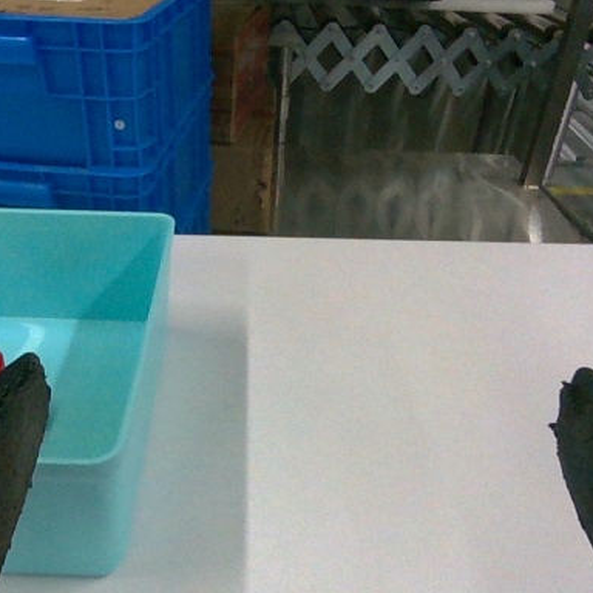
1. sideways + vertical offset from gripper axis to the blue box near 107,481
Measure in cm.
It's 7.2 centimetres left and 16.9 centimetres down in the gripper's frame.
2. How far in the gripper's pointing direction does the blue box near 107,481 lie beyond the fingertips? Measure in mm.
120 millimetres.
